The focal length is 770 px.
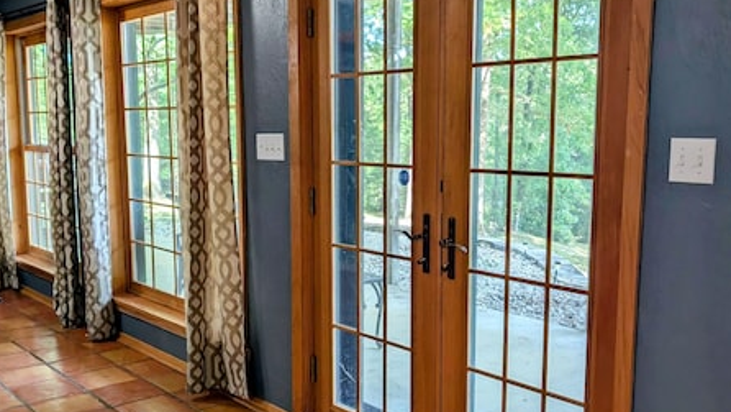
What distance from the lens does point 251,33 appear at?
3.54m

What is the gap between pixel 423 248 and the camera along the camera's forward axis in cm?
286

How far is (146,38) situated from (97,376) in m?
1.97

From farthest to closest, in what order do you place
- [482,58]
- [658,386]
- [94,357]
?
[94,357]
[482,58]
[658,386]

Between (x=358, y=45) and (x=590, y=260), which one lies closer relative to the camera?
(x=590, y=260)

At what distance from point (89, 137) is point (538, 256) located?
3.20m

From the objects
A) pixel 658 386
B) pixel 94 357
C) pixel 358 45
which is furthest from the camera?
pixel 94 357

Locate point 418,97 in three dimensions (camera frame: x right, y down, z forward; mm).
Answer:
(193, -390, 2818)

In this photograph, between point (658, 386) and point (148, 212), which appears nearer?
point (658, 386)

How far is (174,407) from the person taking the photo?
3716mm

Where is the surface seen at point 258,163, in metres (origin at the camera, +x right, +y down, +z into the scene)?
(-0.49, -0.20, 3.57)

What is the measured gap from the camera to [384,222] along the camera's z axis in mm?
3035

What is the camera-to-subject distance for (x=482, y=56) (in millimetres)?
2593

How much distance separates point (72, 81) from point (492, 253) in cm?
341

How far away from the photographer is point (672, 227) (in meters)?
2.10

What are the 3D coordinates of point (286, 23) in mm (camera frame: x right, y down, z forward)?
(-338, -774, 3324)

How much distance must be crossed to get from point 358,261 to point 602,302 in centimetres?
115

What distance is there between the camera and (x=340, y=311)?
10.8 ft

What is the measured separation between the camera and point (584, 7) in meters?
2.30

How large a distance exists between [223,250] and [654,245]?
6.94 feet

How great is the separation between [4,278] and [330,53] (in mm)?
4373

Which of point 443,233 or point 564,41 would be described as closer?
point 564,41

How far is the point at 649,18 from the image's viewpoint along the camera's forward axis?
209 cm
